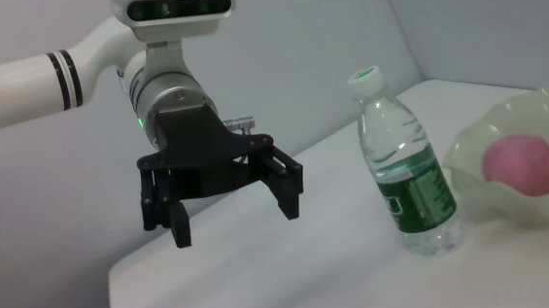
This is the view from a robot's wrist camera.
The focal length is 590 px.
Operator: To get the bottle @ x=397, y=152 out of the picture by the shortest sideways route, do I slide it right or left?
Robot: right
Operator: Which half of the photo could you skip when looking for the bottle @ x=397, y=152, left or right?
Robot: left
